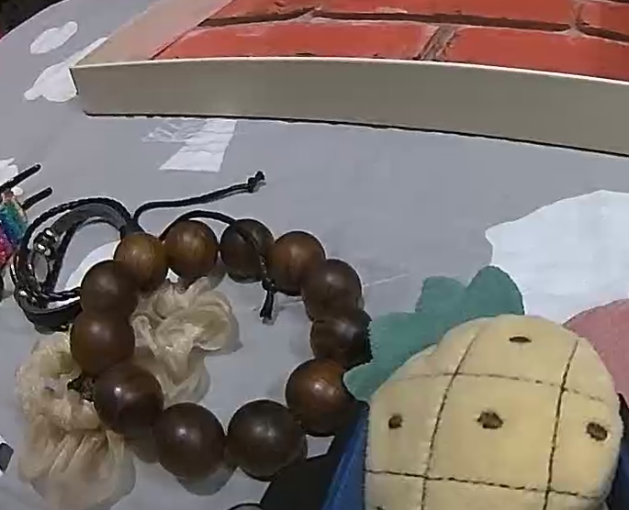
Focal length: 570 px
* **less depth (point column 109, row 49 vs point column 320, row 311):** point column 320, row 311
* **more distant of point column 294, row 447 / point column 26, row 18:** point column 26, row 18
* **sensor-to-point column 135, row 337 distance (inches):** 6.1
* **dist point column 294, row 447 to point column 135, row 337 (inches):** 2.2
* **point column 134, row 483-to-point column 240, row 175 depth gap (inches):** 4.0
